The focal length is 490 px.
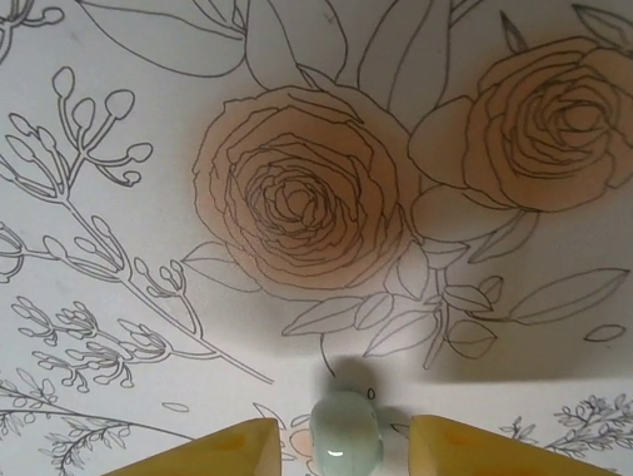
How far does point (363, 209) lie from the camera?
0.272 feet

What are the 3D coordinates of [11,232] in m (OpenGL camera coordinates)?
(-0.062, 0.001, -0.102)

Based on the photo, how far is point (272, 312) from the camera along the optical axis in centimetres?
9.9

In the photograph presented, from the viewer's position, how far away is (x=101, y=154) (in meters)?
0.09

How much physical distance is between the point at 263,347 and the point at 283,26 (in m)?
0.06

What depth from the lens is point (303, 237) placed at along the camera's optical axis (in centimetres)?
8.8

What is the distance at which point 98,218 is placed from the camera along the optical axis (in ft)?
0.31

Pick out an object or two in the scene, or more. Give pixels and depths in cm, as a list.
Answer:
- mint earbud (345, 437): 9.7 cm
- white tablecloth (85, 328): 11.3 cm

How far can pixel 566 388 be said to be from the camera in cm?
9.3

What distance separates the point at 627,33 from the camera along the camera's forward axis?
0.203 feet

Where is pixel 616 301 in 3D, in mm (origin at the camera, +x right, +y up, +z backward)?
(52, -11, -81)

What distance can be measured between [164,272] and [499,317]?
6.6 cm

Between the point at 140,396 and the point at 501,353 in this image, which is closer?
the point at 501,353

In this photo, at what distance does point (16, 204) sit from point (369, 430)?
0.08 metres

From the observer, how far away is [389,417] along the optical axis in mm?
108

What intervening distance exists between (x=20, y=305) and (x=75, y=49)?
0.06m

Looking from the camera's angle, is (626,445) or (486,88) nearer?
(486,88)

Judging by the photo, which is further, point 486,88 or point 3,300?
point 3,300
